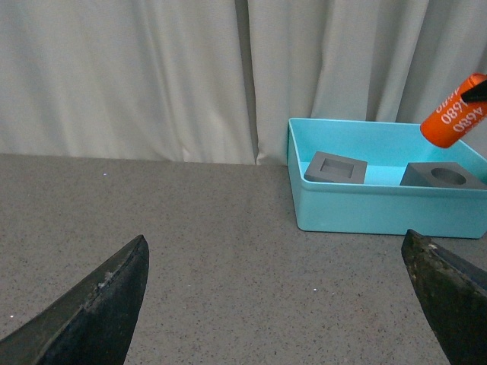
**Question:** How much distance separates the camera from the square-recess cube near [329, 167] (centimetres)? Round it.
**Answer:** 52

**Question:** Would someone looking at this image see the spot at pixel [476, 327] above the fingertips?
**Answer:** No.

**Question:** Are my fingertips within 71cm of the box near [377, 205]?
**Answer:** Yes.

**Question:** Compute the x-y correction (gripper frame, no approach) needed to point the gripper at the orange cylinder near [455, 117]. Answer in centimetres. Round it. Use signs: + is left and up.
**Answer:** [-26, -5]

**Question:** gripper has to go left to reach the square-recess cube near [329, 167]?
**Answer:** No.

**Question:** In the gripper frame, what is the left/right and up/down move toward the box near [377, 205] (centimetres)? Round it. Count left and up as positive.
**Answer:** [-19, -18]

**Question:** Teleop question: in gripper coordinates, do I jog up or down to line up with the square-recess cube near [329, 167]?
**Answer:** down

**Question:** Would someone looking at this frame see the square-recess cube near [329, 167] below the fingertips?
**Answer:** No.

